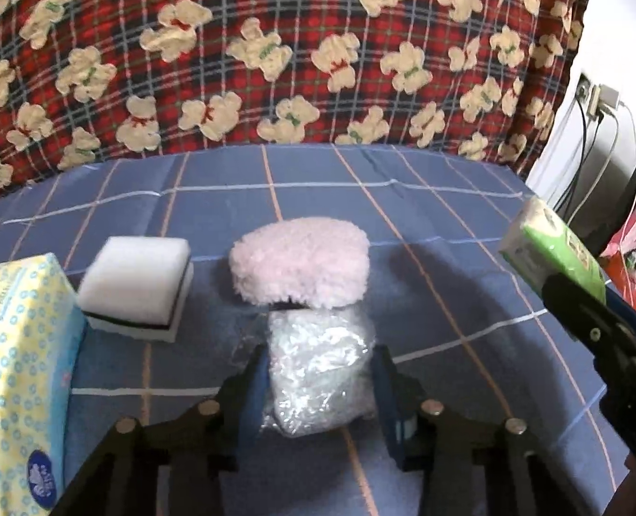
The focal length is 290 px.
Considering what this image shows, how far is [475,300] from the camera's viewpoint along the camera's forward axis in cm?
18.3

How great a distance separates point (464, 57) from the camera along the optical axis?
0.291 metres

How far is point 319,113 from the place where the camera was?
33.2 centimetres

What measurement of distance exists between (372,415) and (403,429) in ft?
0.194

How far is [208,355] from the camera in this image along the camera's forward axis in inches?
5.12

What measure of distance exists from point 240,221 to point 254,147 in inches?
5.87

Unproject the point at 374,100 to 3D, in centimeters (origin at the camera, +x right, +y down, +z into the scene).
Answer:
(7.3, -20.8, 33.3)

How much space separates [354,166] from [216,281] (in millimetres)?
214

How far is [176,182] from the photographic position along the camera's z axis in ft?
0.811

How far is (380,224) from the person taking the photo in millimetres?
234

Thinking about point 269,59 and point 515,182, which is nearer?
point 269,59

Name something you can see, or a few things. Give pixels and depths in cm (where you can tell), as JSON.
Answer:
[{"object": "white sponge", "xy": [137, 293], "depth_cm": 11.8}, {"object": "crinkly clear plastic bag", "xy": [318, 368]}, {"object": "blue checked cloth", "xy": [447, 251], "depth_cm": 22.0}]

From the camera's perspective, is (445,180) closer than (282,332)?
No

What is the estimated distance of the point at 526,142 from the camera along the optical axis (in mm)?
392

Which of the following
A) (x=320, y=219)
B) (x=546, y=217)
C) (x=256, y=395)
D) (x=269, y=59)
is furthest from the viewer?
(x=269, y=59)

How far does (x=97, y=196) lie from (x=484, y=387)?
357 mm

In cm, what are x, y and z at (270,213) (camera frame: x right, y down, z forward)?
(-3.8, -3.7, 22.8)

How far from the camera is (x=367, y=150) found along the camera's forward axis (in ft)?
1.163
